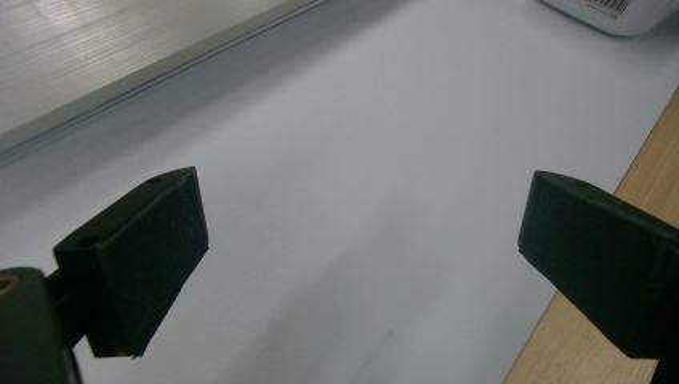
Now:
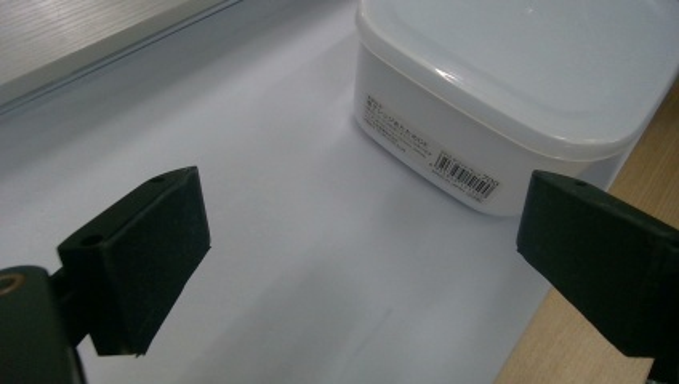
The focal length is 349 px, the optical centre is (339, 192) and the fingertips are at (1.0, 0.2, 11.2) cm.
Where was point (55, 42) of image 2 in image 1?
[82, 79]
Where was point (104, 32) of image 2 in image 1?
[127, 70]
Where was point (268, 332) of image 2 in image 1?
[278, 350]
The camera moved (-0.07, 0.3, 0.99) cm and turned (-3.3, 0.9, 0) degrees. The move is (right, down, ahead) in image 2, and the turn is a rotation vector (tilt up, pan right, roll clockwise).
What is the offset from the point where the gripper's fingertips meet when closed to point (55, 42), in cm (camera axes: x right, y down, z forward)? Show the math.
In image 1: (82, 79)
Lens distortion: small
Corrected for the turn = (82, 79) rotated by (3.3, -0.9, 0) degrees = (68, 55)
Shift in x = 68 - 55 = 13 px
Pixels from centre = 68 - 339 = -271 px
Depth = (focal length · move right - pixels from centre · move ahead) / shift = (349 · (-0.07) - (-271) · 0.99) / 13 = (-24.43 - (-268.29)) / 13 = 243.86 / 13 = 18.8 cm
Right of the camera ≈ -15.5 cm
Down from the camera ≈ -8.2 cm
Offset = (right, down, depth) - fingertips = (-15.5, -8.2, 18.8) - (1.0, 0.2, 11.2) = (-16.5, -8.4, 7.6) cm
Between the fingers? no
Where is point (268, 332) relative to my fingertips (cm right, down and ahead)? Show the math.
In image 1: (278, 350)
Lens distortion: small
Corrected for the turn = (278, 350) rotated by (3.3, -0.9, 0) degrees = (274, 327)
Shift in x = 274 - 268 = 6 px, too small to triangulate
Depth by eye ≈ 13.3 cm
Right of the camera = (x - centre x) · depth / focal length = (268 - 339) · 13.3 / 349 = -2.7 cm
Down from the camera = (y - centre y) · depth / focal length = (332 - 192) · 13.3 / 349 = 5.3 cm
Offset = (right, down, depth) - fingertips = (-2.7, 5.3, 13.3) - (1.0, 0.2, 11.2) = (-3.7, 5.1, 2.1) cm
Between the fingers? no
